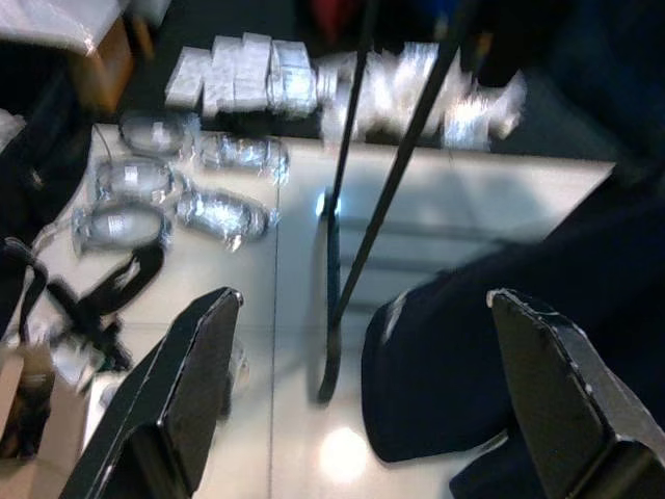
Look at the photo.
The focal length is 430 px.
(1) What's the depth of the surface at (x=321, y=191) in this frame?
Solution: I'd estimate 47.7 in.
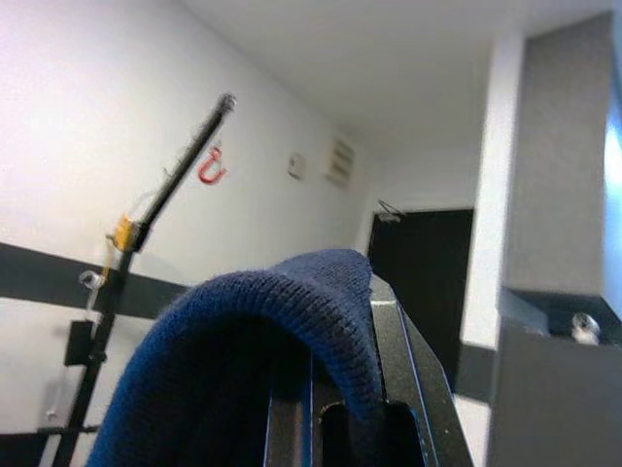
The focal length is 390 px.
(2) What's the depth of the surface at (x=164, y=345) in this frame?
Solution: I'd estimate 2.8 in.
